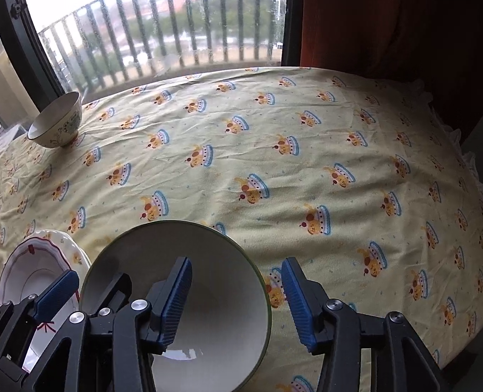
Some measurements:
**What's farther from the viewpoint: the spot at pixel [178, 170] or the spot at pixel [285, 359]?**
the spot at pixel [178, 170]

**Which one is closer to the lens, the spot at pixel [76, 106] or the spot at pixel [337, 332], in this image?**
the spot at pixel [337, 332]

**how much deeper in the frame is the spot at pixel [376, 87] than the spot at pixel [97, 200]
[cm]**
13.5 centimeters

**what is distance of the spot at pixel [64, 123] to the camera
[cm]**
25.8 centimeters

